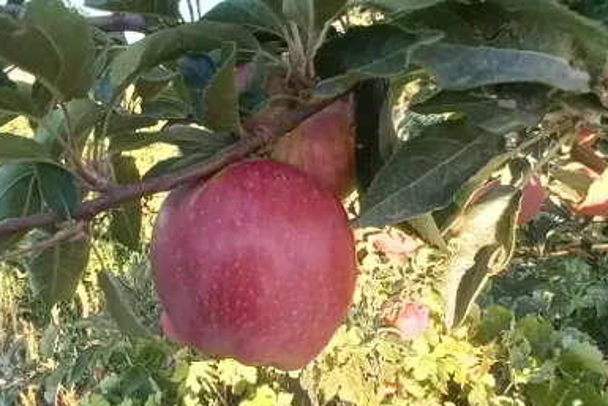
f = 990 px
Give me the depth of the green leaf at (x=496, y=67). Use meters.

0.352 meters

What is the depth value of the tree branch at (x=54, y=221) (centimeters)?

46.8 centimeters

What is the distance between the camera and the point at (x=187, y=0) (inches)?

19.1 inches

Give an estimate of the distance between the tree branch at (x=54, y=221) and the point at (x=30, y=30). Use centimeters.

12.6 centimeters

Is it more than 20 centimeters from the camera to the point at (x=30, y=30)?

yes

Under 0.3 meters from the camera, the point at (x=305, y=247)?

no

